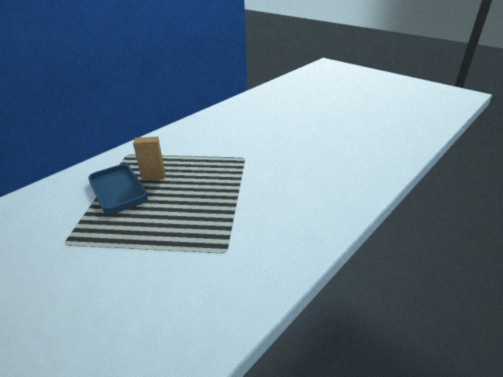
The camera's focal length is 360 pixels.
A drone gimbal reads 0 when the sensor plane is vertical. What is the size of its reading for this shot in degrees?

36

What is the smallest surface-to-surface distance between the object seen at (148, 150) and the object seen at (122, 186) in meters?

0.007

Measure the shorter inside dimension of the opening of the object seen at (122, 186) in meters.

0.065

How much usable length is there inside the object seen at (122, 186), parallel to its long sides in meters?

0.112

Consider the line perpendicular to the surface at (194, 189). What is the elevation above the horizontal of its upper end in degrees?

90

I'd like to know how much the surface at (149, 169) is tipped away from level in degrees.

90

